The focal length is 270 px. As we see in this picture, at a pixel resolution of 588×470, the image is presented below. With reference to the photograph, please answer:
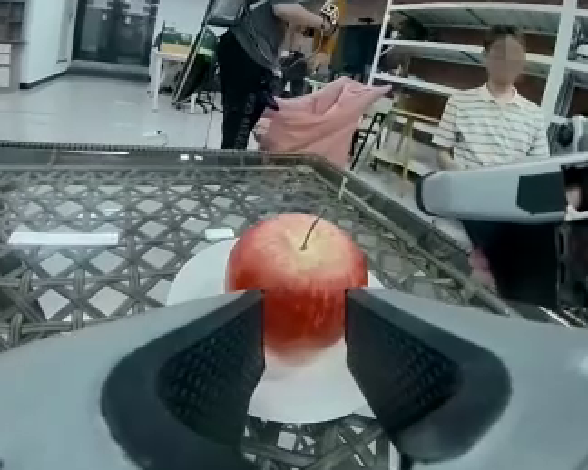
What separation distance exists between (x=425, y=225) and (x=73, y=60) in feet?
21.645

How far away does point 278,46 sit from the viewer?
1.103m

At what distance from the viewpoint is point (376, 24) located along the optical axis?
3.004m

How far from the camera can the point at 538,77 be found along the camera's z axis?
5.721 feet

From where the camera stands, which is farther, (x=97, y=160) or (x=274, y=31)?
(x=274, y=31)

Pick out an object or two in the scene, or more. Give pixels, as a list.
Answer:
- small white plate [196, 278]
- red apple [300, 278]

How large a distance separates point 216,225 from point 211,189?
0.266 feet

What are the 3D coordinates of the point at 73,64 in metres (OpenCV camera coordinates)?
(-4.494, -3.027, 3.875)

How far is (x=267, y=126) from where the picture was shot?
139.8 centimetres

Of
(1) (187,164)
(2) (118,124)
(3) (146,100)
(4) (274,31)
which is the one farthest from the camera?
(3) (146,100)

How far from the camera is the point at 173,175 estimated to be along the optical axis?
1.171 ft

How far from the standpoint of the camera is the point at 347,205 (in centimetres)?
38.4

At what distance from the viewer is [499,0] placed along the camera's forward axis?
176.3 cm

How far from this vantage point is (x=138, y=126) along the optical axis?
2.437 m

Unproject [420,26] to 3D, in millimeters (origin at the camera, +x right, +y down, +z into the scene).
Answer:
(1497, -2354, 2360)

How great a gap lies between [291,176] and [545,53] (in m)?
3.127

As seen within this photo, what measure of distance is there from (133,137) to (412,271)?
2.617 m

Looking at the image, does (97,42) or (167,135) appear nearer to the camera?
(167,135)
